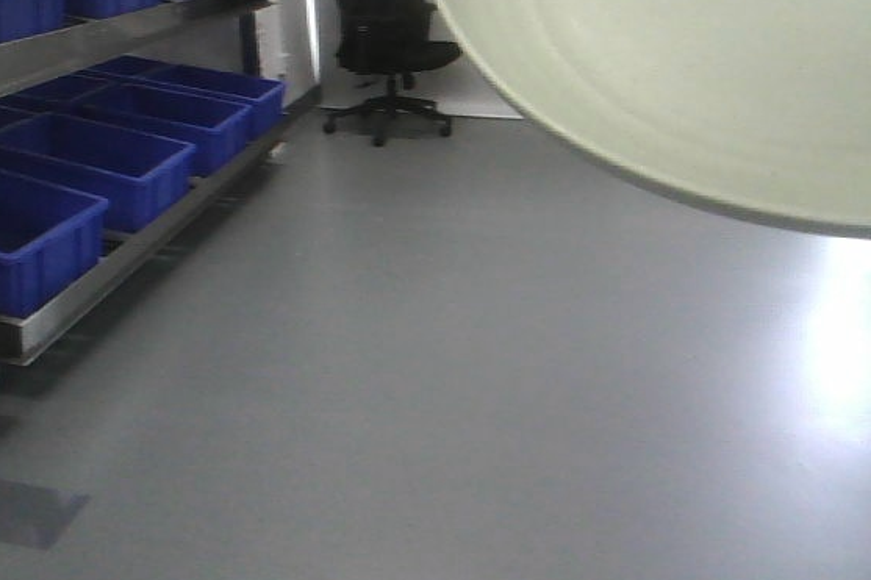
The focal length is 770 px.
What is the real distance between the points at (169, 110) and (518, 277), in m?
1.382
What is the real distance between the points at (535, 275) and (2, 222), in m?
1.438
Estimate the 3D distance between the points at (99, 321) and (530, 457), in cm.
124.9
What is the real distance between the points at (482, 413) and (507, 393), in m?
0.085
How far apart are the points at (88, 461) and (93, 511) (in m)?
0.150
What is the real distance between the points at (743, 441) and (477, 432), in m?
0.524
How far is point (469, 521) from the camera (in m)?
1.357
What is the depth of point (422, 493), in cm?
142.2
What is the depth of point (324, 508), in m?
1.399
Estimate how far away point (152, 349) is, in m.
1.944
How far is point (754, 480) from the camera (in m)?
1.421
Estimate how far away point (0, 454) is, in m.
1.542
